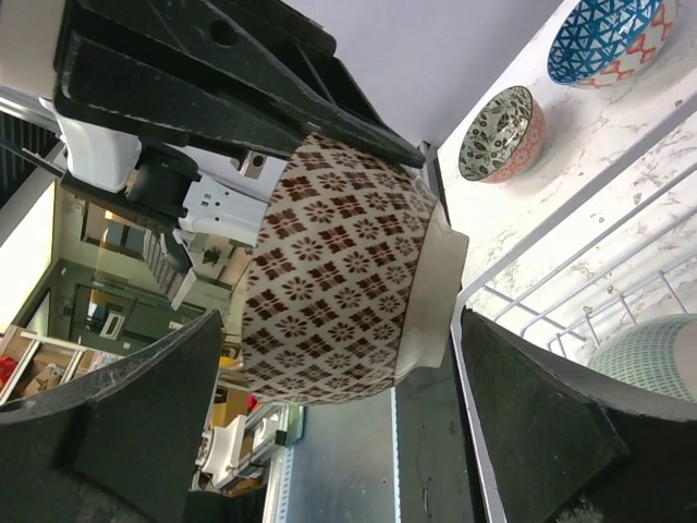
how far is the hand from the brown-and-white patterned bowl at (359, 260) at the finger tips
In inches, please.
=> My estimate: 1.2 inches.
